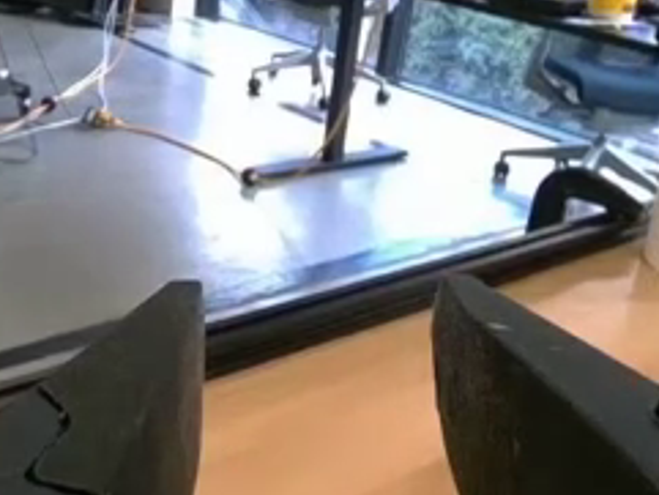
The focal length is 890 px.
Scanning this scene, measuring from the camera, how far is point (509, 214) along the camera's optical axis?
306.0 cm

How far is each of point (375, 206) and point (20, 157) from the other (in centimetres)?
120.6

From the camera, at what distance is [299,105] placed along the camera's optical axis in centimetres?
373.3

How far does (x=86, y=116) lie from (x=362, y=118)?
113.7 centimetres

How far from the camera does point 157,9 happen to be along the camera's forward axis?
475.1 cm

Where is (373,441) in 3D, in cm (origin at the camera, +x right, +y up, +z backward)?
(1.8, -8.7, -41.2)

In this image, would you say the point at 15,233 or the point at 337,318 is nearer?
the point at 337,318

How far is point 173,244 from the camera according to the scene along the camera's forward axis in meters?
2.462

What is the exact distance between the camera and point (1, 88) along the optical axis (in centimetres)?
305.2

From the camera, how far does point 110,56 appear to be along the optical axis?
413.3 centimetres

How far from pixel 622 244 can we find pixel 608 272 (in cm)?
5.2

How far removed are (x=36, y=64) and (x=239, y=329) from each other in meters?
3.631

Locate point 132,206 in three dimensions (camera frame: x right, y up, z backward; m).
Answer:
(-0.606, 0.126, -2.653)

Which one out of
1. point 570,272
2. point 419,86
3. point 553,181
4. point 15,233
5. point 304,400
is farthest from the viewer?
point 419,86

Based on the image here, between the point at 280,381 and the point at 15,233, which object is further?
the point at 15,233

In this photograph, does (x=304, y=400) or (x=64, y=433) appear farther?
(x=304, y=400)

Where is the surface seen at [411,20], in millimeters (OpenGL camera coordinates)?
(349, 1001, -3892)

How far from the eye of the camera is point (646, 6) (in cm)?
226.6

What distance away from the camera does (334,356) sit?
0.472 m

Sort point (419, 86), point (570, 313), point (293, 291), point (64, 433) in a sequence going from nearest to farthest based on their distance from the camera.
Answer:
point (64, 433)
point (293, 291)
point (570, 313)
point (419, 86)

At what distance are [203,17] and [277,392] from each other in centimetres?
471.8

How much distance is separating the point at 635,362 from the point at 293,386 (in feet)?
0.664

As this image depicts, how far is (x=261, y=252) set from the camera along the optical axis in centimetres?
250.8
